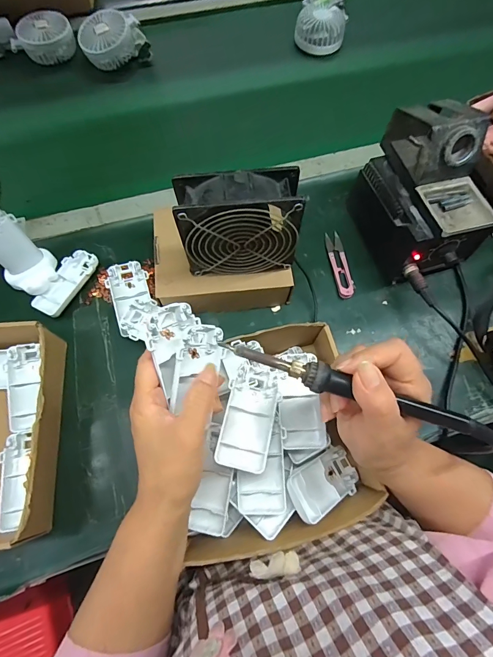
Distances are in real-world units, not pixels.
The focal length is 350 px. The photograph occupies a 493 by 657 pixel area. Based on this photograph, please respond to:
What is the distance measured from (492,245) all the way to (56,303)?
605 mm

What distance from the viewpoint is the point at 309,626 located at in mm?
227

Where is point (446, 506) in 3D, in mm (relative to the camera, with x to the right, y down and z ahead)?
(171, 152, 299)

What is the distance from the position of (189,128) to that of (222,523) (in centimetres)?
78.3

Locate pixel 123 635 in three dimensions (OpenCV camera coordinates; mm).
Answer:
(-92, 229, 261)

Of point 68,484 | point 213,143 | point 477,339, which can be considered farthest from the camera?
point 213,143

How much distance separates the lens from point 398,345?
9.70 inches

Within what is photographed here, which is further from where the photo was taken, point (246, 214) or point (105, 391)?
point (105, 391)

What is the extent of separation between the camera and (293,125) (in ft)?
2.525

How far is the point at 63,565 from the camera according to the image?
14.24 inches

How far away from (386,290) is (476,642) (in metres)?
0.366

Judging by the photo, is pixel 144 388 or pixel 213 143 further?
pixel 213 143

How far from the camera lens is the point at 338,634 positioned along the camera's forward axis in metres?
0.218

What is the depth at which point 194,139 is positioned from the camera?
31.24 inches

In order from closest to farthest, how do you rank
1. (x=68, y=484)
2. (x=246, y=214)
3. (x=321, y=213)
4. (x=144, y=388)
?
(x=144, y=388) < (x=246, y=214) < (x=68, y=484) < (x=321, y=213)

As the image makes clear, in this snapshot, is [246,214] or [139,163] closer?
[246,214]

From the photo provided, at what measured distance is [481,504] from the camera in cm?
30.0

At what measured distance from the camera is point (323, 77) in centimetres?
70.1

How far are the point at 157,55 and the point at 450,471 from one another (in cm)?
82.9

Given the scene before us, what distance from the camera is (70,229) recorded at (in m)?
0.484

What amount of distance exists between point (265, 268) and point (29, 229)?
33.6cm

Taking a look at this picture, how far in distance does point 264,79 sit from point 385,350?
2.341ft

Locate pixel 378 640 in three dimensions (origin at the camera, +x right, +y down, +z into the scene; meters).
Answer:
(0.078, 0.185, 0.207)
